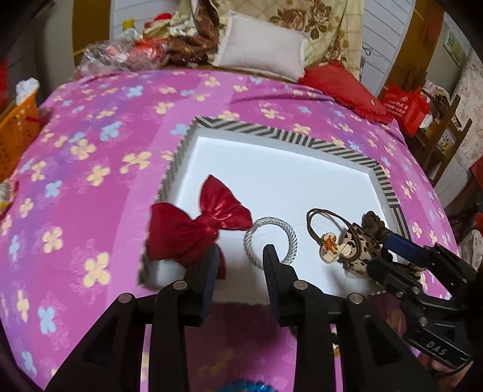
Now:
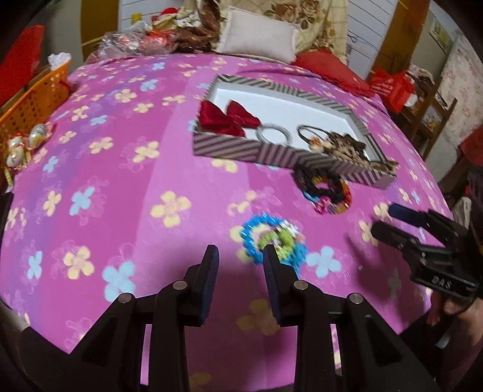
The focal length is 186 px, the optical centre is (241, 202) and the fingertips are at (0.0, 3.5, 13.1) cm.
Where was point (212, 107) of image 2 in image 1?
[170, 212]
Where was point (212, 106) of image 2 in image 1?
[171, 210]
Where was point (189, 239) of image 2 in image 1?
out of view
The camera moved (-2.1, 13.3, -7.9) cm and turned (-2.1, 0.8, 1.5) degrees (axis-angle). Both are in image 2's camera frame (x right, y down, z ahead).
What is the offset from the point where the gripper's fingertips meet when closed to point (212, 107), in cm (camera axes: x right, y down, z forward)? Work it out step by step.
Same point in image 1: (170, 212)
Lens distortion: too large to triangulate
Estimated depth ≈ 22.1 cm
Right of the camera ≈ -3.9 cm
Down from the camera ≈ -12.6 cm
From the fingertips = (right, down, depth) - fingertips = (-3.9, -12.6, 22.1) - (0.0, 3.5, 13.1) = (-3.9, -16.1, 9.0) cm
Between the fingers? no
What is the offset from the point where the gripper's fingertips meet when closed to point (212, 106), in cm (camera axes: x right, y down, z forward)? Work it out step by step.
Same point in image 1: (171, 210)
Lens distortion: too large to triangulate
Estimated depth ≈ 22.1 cm
Right of the camera ≈ -3.9 cm
Down from the camera ≈ -12.8 cm
From the fingertips = (right, down, depth) - fingertips = (-3.9, -12.8, 22.1) - (0.0, 3.5, 13.1) = (-3.9, -16.3, 9.0) cm
Between the fingers? no
